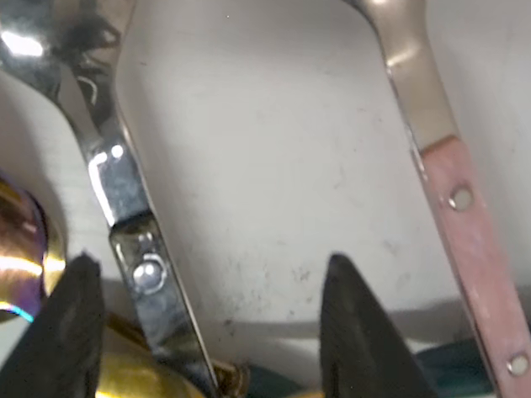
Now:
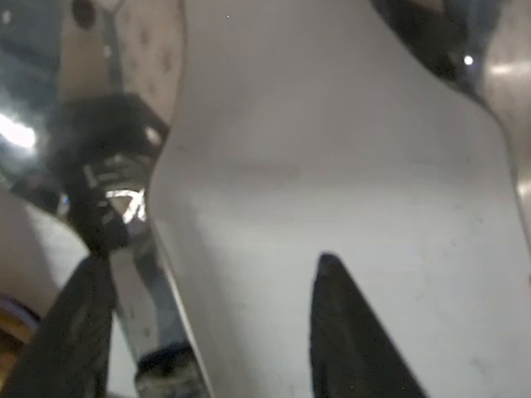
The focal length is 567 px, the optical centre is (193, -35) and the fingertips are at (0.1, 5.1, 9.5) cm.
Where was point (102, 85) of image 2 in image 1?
[80, 12]
